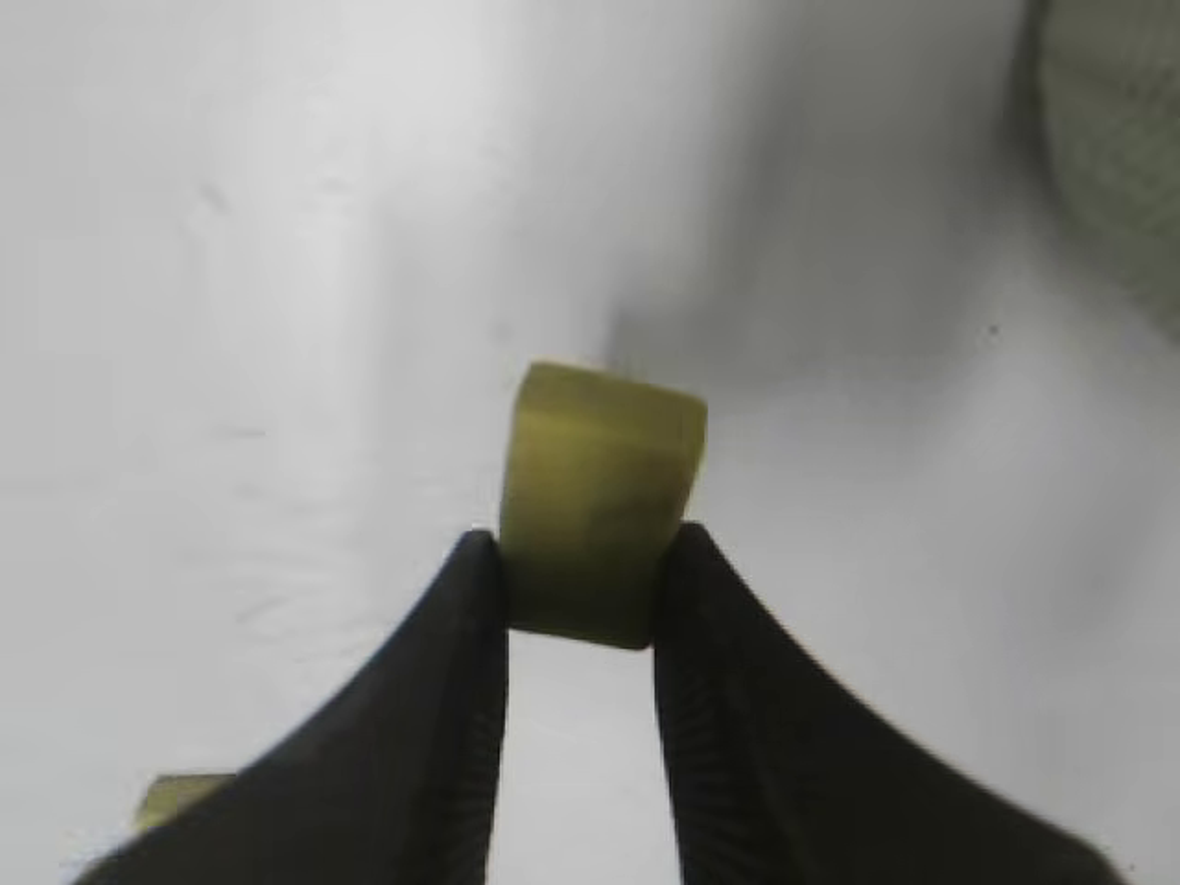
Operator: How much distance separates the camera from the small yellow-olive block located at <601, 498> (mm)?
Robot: The small yellow-olive block located at <601, 498> sits about 107 millimetres away.
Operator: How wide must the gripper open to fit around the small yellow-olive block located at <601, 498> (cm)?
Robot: It measures about 2.1 centimetres.
